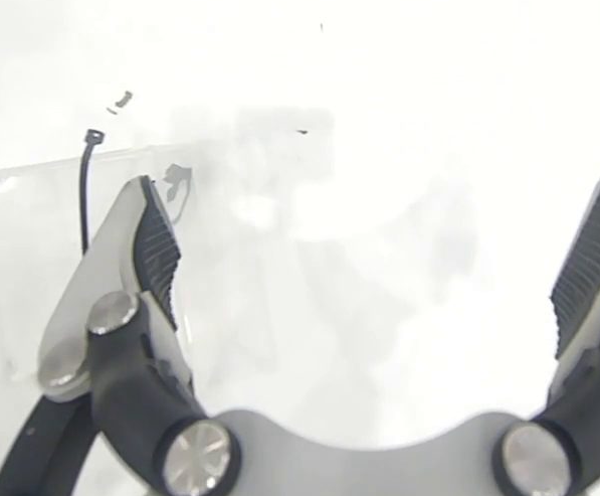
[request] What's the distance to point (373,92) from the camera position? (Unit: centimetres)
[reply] 19 centimetres
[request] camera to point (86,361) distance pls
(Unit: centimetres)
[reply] 9 centimetres
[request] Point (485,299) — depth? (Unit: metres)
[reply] 0.22 metres
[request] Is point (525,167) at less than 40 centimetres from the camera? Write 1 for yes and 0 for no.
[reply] 1
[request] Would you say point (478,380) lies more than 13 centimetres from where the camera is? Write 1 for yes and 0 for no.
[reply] 1
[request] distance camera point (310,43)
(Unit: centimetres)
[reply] 19 centimetres
